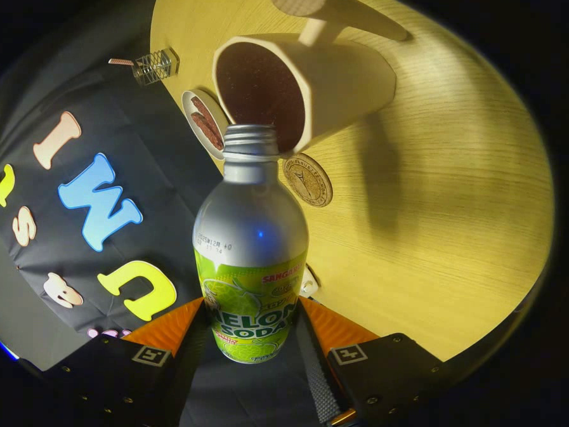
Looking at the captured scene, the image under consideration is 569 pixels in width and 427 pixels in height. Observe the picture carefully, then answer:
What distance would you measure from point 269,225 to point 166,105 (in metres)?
0.768

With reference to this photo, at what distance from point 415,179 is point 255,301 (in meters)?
0.177

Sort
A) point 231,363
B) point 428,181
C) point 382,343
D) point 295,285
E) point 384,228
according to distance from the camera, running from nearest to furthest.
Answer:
1. point 382,343
2. point 295,285
3. point 428,181
4. point 384,228
5. point 231,363

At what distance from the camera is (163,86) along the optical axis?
0.530 meters

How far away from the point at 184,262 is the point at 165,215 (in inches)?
8.48

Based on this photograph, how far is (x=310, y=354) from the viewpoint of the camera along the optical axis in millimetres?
82

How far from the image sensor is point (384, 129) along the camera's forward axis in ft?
0.515

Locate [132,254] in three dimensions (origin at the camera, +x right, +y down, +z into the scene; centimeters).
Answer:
(-54.5, 17.2, 59.2)

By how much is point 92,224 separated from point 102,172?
0.223 metres

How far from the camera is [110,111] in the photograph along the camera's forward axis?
459 mm

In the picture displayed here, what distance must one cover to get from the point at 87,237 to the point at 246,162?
2.695ft

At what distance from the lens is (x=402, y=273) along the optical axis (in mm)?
250

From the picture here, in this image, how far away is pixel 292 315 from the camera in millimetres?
126

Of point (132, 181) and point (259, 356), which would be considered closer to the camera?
point (259, 356)

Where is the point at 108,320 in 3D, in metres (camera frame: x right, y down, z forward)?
(-0.775, 0.568, 0.557)

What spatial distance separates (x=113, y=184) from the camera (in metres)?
0.529

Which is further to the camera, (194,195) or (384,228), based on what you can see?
(194,195)

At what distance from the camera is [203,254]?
0.292ft

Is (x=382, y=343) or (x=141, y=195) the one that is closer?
(x=382, y=343)

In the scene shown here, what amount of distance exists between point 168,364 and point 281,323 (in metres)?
0.076

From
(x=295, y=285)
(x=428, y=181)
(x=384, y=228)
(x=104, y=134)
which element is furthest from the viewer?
(x=104, y=134)

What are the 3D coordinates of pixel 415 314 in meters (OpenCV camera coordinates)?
(0.234, 0.189, 0.260)

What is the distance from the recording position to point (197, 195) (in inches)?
26.33
